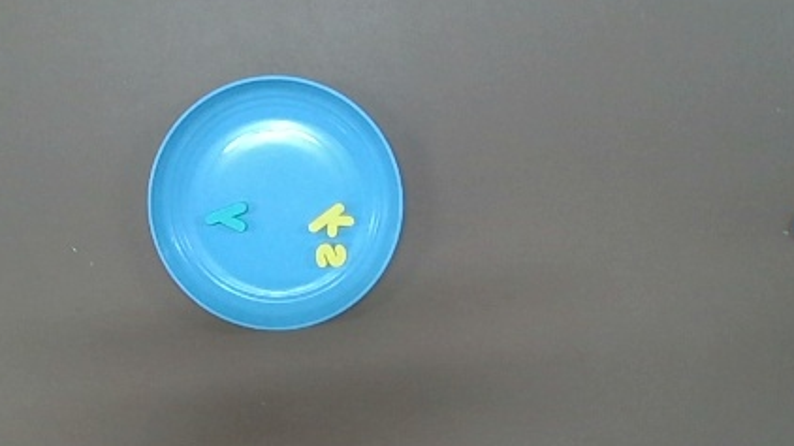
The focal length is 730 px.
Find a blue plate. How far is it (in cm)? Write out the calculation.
Location: (273, 196)
Edge pixels: (149, 202), (401, 202)
Size in pixels = 401 − 149 = 252 px
Real size ≈ 19.7 cm
Distance from the camera = focal length × real size ÷ size in pixels = 730 × 19.7 ÷ 252 = 57.1 cm
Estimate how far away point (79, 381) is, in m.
0.615
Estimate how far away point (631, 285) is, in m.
0.606
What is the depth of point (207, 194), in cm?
58.2
